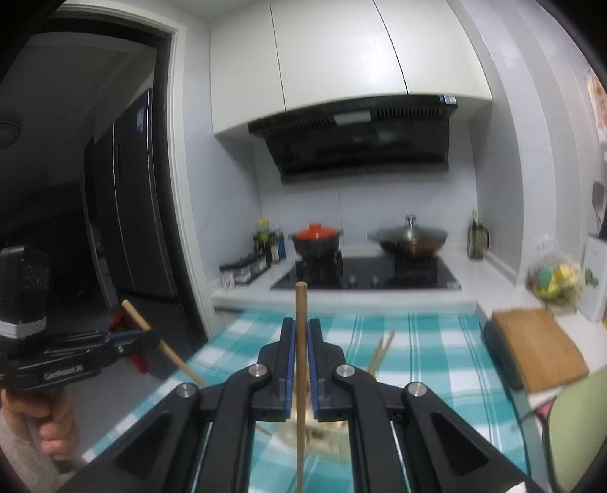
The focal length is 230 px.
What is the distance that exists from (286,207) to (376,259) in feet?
1.903

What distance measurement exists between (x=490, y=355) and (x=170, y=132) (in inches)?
50.10

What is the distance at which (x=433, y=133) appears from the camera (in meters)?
0.782

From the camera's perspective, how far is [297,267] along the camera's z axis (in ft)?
3.367

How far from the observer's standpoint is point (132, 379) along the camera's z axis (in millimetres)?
1388

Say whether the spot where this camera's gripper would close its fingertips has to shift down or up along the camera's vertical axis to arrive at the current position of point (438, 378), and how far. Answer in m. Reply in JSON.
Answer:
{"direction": "down", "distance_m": 0.225}

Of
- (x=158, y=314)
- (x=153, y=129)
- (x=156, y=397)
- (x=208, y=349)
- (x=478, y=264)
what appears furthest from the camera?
(x=158, y=314)

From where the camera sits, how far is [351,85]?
2.230 ft

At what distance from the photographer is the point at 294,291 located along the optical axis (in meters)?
0.882

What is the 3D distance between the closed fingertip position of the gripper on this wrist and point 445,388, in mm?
463

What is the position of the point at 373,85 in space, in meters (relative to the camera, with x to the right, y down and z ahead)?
(0.274, -0.659, 0.654)

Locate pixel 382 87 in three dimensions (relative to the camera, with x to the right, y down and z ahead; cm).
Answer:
(30.9, -64.8, 64.4)

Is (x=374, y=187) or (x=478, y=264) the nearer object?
(x=478, y=264)

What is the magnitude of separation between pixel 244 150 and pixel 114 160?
30.66 inches

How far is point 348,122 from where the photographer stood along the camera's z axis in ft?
2.831

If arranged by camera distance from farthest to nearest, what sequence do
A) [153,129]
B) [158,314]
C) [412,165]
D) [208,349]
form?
[158,314], [412,165], [153,129], [208,349]

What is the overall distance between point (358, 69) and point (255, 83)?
17.51 inches

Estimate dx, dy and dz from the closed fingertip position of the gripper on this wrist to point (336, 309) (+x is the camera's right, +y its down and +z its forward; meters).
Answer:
(0.121, 0.119, 0.623)

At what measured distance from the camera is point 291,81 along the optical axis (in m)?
0.741

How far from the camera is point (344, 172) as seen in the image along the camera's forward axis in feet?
3.586

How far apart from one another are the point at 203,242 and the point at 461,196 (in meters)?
1.267

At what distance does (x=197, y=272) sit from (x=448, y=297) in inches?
36.34

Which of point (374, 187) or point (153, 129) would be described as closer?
point (153, 129)

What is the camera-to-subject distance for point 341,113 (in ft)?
2.499

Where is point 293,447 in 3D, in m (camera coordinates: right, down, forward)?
(-0.011, 0.328, 0.318)

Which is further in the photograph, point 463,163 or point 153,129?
point 463,163

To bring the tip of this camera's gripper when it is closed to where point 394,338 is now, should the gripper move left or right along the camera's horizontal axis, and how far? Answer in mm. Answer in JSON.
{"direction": "right", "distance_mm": 266}
